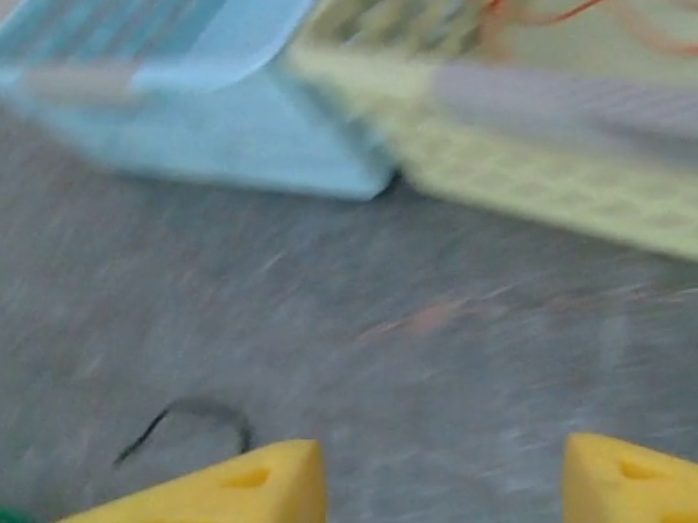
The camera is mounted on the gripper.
In the gripper's forward direction, the gap from the tips to the yellow basket at (668, 189) measures 94 mm.
The left/right gap between the gripper fingers and the yellow basket at (668, 189) measures 58 mm to the right.
